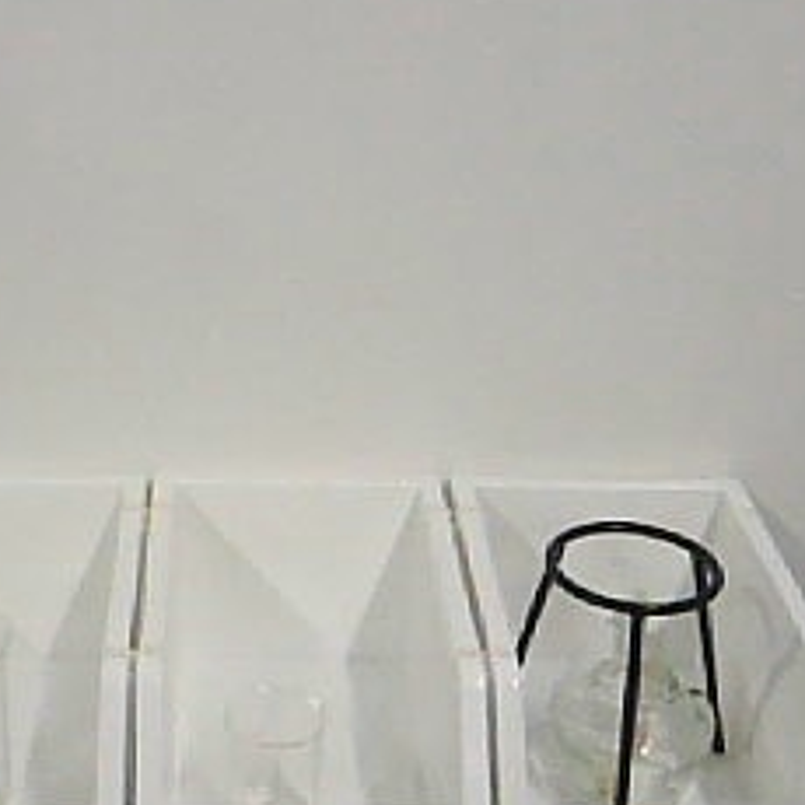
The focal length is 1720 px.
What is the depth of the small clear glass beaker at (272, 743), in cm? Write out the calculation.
Edge pixels: (222, 743), (323, 743)
True size ≈ 5.4 cm
Apparent size = 323 - 222 = 101 px
Distance from the camera = focal length * true size / apparent size = 1720 * 5.4 / 101 = 92.0 cm
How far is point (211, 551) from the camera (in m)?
0.927
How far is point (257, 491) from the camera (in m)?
0.918
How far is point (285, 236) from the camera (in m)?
0.870
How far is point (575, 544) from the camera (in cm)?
91.6
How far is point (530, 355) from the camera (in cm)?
89.1
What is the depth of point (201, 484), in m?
0.918
